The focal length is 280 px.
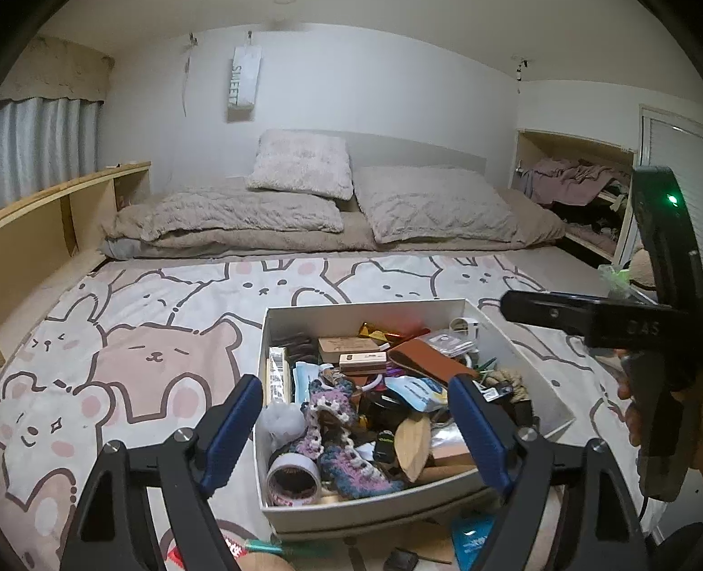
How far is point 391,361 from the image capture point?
329 mm

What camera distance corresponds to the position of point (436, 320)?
414 mm

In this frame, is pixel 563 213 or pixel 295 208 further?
pixel 563 213

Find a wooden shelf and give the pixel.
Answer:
(48, 220)

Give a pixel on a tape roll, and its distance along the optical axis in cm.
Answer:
(293, 479), 17.5 cm

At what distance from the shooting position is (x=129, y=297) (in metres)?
0.516

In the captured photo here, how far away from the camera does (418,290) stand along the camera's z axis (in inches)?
26.69

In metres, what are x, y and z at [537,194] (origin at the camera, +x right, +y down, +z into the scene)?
(1.022, -0.524, 1.221)

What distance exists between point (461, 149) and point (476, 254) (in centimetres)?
72.0

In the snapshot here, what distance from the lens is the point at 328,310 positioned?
1.220ft

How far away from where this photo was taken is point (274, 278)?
0.668 meters

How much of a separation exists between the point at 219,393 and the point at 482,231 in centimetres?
102.6

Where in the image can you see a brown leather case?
(428, 358)

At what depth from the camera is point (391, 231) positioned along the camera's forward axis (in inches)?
35.98

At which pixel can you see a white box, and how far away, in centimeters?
[531, 369], 27.1 centimeters

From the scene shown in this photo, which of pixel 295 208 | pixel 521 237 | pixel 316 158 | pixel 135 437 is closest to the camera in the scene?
pixel 135 437

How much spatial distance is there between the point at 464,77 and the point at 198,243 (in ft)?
4.823

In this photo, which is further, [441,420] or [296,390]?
[296,390]

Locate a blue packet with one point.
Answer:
[473,538]

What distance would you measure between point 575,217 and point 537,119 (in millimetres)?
599

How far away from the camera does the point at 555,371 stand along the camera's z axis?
0.408 m

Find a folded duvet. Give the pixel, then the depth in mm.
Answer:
(229, 215), 783 mm

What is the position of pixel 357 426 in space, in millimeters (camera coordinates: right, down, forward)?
(5, 123, 221)
